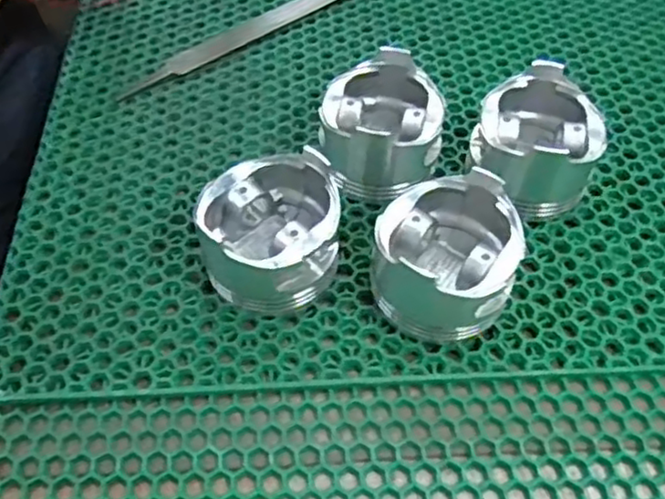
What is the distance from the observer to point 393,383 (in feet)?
1.128

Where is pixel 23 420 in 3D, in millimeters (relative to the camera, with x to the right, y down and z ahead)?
(-148, 81, 330)

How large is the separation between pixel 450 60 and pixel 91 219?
10.61 inches

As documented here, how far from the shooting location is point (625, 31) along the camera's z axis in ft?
1.684

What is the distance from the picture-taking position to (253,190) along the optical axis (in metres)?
0.363

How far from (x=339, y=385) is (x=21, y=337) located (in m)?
0.165

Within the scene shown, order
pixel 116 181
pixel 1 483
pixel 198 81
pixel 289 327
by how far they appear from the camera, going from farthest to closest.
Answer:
pixel 198 81 > pixel 116 181 > pixel 289 327 > pixel 1 483

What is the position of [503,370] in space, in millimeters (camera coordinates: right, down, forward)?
(85, 61, 348)

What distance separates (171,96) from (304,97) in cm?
9.0

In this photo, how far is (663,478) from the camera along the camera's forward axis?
32.2cm

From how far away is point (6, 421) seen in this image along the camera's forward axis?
32.9cm

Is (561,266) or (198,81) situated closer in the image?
(561,266)

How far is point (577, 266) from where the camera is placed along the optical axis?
388 millimetres

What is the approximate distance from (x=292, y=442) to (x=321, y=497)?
2.8 centimetres

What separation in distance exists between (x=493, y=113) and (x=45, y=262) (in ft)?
0.870

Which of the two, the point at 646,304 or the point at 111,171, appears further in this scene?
the point at 111,171

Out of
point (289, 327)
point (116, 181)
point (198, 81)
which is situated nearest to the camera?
point (289, 327)

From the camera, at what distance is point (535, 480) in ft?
1.053

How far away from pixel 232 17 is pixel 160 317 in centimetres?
26.3

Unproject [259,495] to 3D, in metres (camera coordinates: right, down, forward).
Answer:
(-0.033, 0.111, 0.313)

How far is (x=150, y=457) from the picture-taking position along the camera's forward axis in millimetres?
321

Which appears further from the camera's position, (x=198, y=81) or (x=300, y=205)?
(x=198, y=81)

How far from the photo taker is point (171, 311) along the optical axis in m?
0.365
